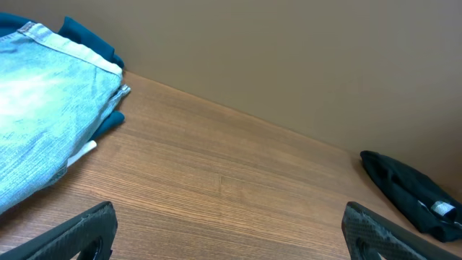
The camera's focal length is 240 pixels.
axial distance tip to the denim located at column 63, row 91: 269 mm
required lateral move for the denim located at column 63, row 91: Left
